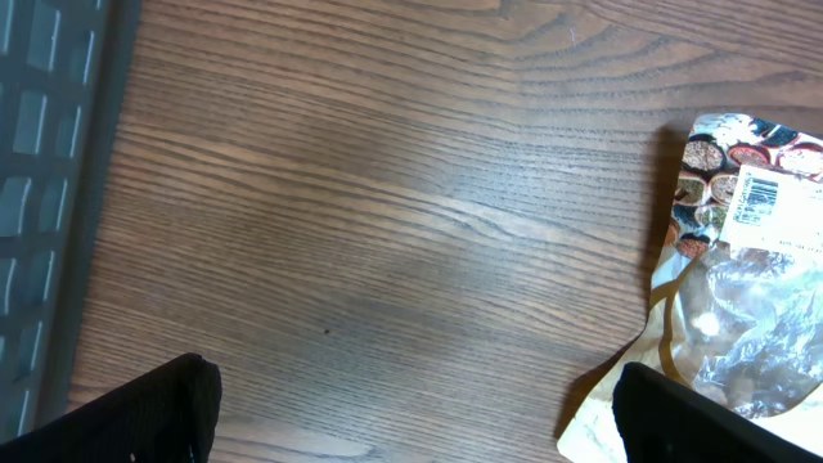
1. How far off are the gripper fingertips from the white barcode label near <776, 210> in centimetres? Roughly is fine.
22
